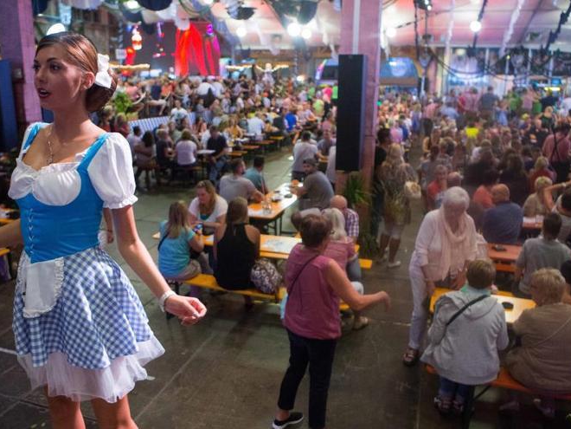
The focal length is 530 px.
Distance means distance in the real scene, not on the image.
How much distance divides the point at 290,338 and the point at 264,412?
2.29 ft

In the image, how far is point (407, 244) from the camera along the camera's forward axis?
7109 mm

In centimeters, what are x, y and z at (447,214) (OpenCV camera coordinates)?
(112, 0, 376)

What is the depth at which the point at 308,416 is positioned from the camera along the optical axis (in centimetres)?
336

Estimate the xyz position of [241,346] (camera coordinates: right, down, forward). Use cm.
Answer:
(-36, 107, 431)

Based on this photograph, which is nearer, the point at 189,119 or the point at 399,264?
the point at 399,264

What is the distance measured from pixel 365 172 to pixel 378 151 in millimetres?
329

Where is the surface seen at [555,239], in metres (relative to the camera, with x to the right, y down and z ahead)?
(2.11, 0.20, 4.31)

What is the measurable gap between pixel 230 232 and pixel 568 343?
8.18ft

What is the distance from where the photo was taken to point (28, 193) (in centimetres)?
134

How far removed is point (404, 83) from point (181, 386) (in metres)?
23.6

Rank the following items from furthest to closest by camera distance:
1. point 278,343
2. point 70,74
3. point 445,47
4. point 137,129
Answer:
point 445,47, point 137,129, point 278,343, point 70,74

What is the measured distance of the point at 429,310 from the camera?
3961 mm

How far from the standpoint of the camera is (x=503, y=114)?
1486 cm

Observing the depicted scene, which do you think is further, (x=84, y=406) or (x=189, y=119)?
(x=189, y=119)

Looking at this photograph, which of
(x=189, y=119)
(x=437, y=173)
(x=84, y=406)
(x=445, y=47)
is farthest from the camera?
(x=445, y=47)

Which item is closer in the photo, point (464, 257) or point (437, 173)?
point (464, 257)

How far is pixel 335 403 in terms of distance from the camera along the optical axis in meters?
3.58

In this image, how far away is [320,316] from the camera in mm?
2891

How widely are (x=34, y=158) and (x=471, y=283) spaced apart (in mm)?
2593

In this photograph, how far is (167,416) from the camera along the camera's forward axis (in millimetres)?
3378

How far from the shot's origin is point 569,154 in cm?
828

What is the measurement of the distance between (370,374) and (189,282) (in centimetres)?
177
